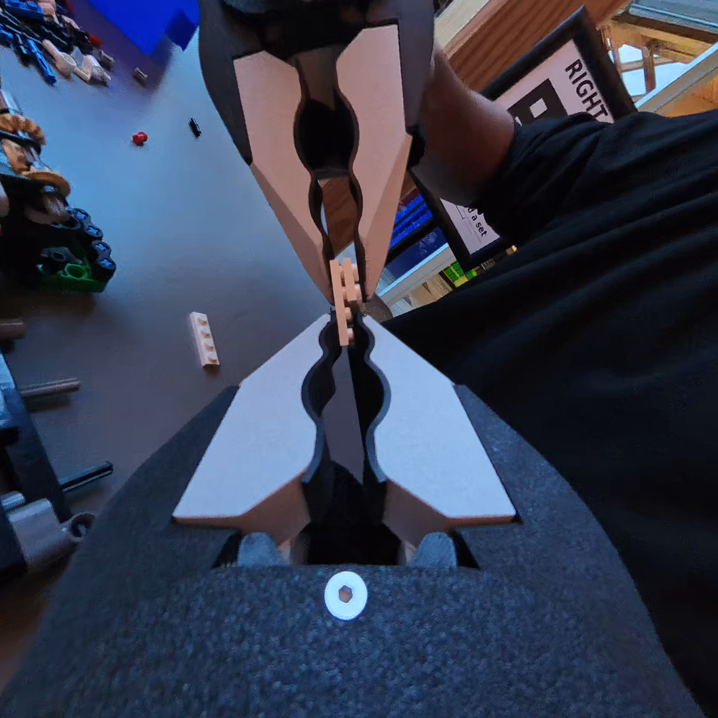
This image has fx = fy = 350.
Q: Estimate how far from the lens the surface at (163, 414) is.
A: Approximately 145mm.
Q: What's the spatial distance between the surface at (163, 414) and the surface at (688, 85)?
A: Approximately 2937mm.
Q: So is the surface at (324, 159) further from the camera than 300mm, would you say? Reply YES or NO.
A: NO.
